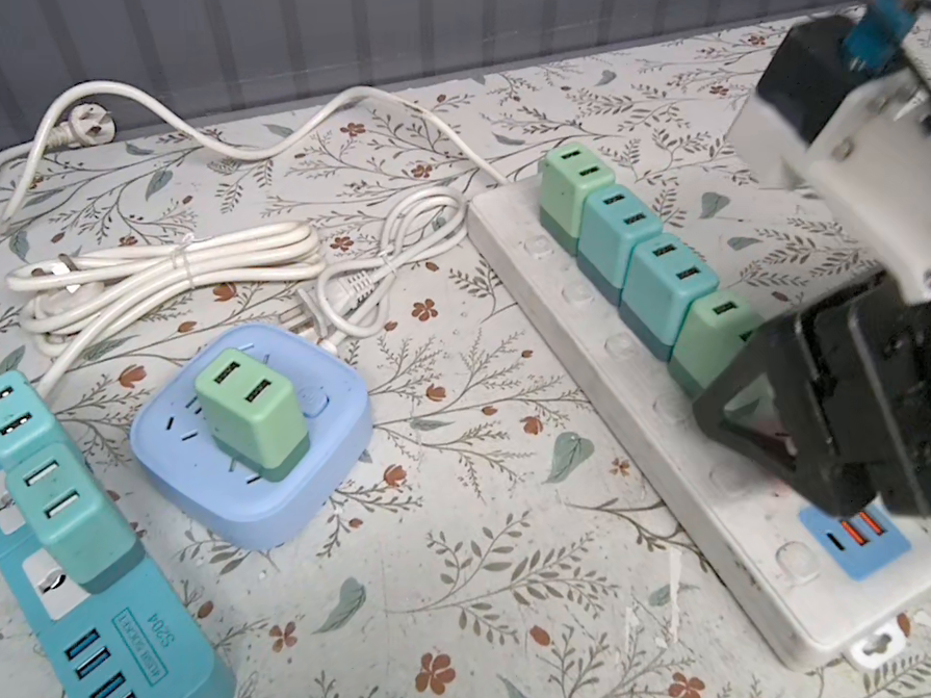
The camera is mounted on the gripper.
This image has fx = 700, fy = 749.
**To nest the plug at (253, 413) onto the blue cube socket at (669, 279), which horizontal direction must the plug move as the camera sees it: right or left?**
right

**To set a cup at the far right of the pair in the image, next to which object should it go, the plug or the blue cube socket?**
the blue cube socket

